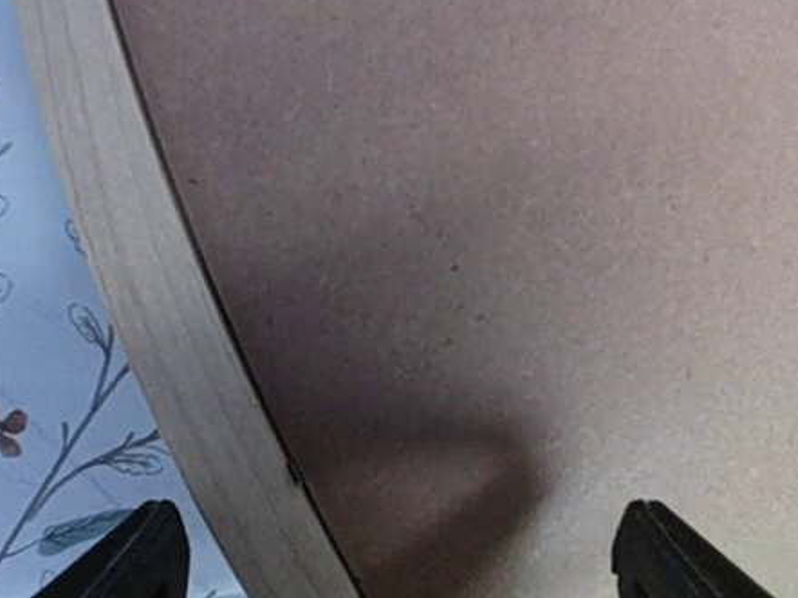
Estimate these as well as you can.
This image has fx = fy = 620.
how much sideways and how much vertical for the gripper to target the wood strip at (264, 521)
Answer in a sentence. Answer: The alignment correction needed for the wood strip at (264, 521) in the tool frame is 24 mm to the left and 1 mm up.
